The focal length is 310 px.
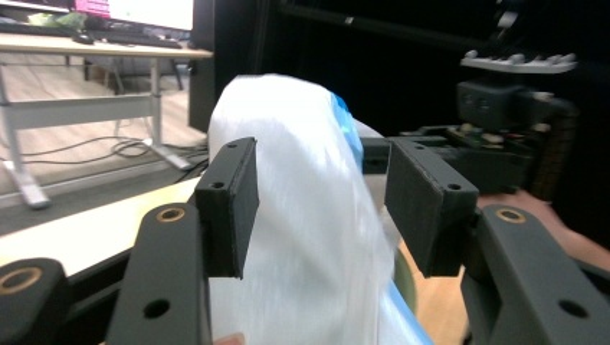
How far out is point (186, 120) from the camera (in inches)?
110.46

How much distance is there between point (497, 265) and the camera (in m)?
0.06

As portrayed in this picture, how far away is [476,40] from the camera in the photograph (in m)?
1.08

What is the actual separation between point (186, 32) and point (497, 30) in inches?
64.57

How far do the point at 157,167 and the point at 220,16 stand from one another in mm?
991

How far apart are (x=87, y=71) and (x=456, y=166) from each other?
165.17 inches

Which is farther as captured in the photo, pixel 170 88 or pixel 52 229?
pixel 170 88

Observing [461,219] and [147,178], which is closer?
[461,219]

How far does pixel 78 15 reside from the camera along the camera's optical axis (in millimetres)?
1510

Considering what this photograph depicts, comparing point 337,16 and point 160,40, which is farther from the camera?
point 160,40

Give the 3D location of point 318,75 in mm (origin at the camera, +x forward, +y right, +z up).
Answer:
(1526, 75, 473)

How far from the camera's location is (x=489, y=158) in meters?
0.20

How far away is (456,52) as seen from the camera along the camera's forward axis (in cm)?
112.0

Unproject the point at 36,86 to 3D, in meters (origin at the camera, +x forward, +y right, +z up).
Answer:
(2.818, -2.435, 0.775)

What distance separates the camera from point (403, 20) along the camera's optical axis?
47.34 inches

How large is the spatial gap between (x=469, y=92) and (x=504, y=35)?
1058 millimetres

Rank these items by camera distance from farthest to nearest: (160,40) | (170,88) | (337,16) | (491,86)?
(170,88) > (160,40) > (337,16) > (491,86)

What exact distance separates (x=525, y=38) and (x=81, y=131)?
2.61 metres

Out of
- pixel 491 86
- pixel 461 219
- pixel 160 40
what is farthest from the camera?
pixel 160 40

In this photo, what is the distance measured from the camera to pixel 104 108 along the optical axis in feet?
5.87

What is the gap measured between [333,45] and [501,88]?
1.32 metres

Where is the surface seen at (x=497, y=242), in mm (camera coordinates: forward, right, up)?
(64, 40, -15)

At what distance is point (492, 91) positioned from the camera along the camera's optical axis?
20.0 cm
